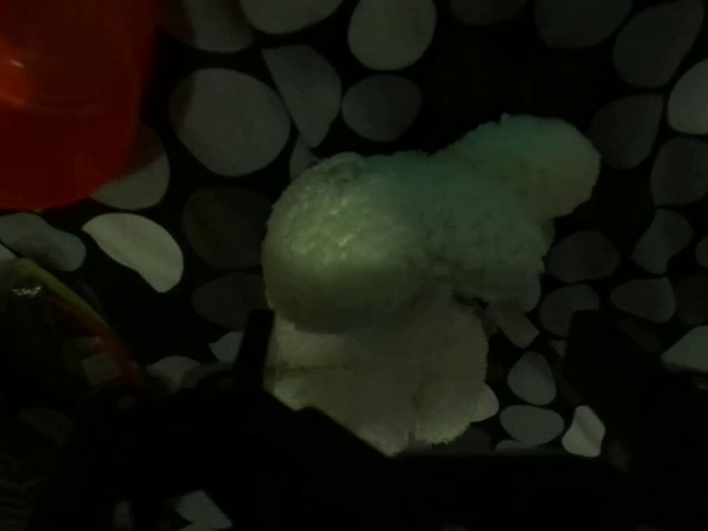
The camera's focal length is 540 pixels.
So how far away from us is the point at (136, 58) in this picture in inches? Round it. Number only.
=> 7
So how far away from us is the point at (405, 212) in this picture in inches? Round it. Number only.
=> 7
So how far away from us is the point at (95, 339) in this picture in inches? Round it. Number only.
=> 10
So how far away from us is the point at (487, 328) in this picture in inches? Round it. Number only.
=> 11
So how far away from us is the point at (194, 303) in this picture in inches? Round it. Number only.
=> 10
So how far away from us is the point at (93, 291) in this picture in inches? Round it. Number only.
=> 10
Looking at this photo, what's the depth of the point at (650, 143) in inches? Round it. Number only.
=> 9
